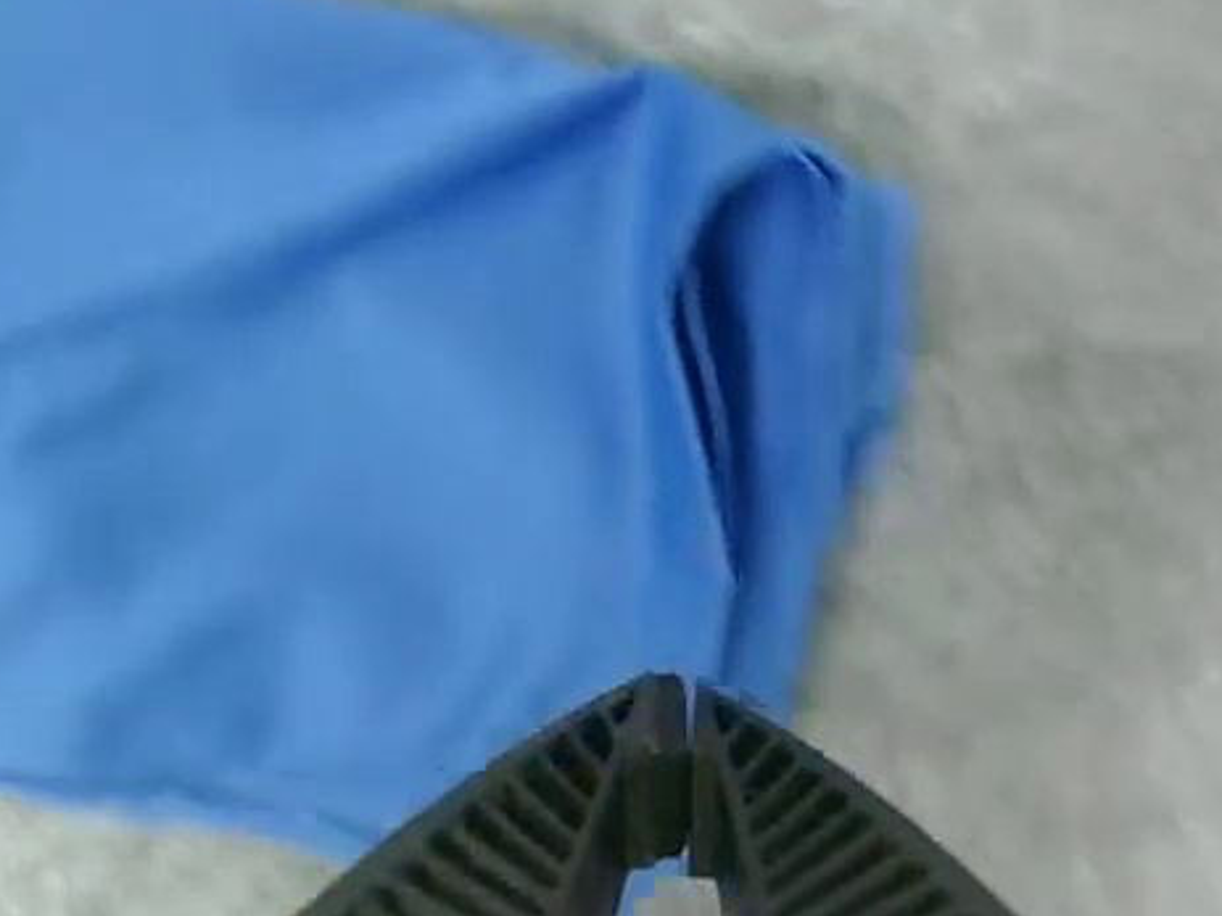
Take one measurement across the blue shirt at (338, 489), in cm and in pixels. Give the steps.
Physical size ≈ 16.3 cm
Opposite edges: (234, 824), (481, 30)
Size in pixels = √((481 - 234)² + (824 - 30)²) = 832 px
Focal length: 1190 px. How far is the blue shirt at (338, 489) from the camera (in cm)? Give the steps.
Depth = focal length · physical size / size in pixels = 1190 · 16.3 / 832 = 23.3 cm
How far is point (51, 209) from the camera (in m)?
0.220
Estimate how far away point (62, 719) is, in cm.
23.0
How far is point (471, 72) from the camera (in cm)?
22.5
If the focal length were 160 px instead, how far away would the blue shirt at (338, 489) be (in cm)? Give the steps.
Depth = focal length · physical size / size in pixels = 160 · 16.3 / 832 = 3.1 cm
